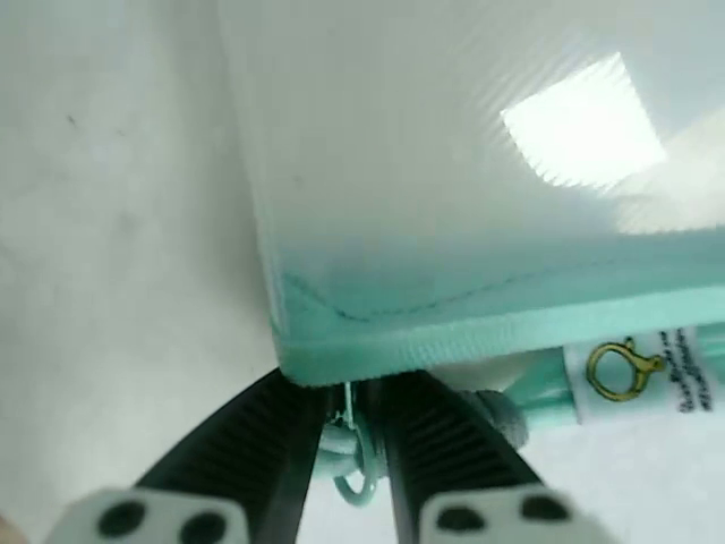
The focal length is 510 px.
(1) Now determine: pixel (41,134) or pixel (237,526), which is farther from the camera?
Solution: pixel (41,134)
(2) does pixel (333,348) sit closer to the lens than pixel (229,28) does
Solution: no
(3) Please compute the straight-line distance between pixel (672,44) and pixel (41,134). Measure in m.
Solution: 0.135
(4) Work out how far pixel (296,138) is from pixel (250,436). Measure in m.
Solution: 0.065
(5) Measure how far pixel (237,526) and pixel (229,28) are from each other. Measure in m.
Solution: 0.091
(6) If I'm looking through this camera, how far away is pixel (296,138)? Measure in m.
Solution: 0.114
(7) Is distance camera to pixel (672,44) smaller than 0.05 metres?
Solution: no
(8) Say whether pixel (250,436) is located less than 0.045 metres from the camera that shot this.
Solution: no
